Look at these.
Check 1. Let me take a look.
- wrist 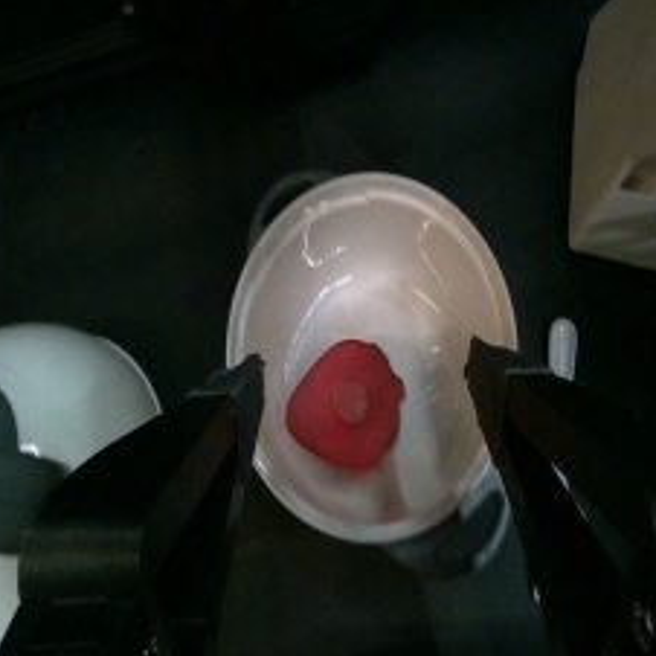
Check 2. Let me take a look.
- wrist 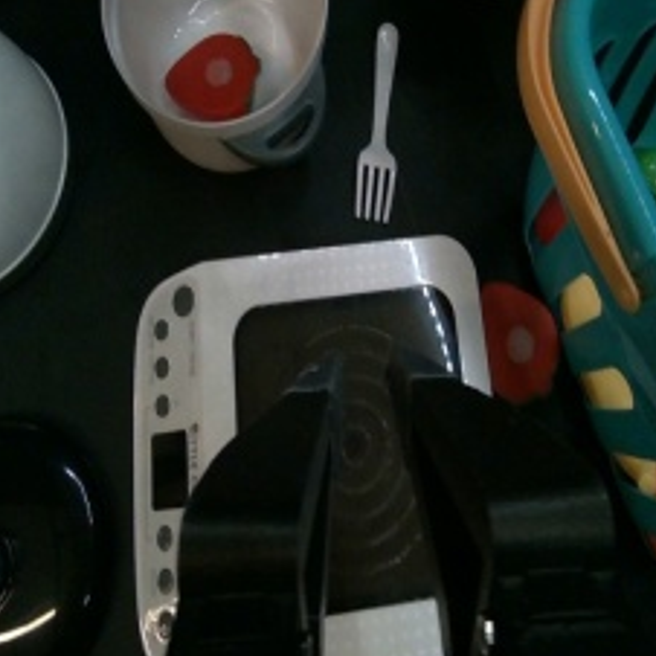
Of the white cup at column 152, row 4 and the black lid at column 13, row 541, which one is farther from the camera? the white cup
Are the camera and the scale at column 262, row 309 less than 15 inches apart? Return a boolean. true
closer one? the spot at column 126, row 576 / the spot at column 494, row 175 the spot at column 126, row 576
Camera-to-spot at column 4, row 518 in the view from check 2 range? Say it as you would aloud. nine inches
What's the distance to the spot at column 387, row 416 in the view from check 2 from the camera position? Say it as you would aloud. nine inches
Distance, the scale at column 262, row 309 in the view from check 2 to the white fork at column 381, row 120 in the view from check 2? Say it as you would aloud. five inches
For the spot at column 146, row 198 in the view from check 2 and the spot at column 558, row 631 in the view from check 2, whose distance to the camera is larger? the spot at column 146, row 198 in the view from check 2
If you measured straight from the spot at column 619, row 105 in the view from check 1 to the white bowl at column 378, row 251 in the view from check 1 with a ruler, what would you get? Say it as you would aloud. five inches
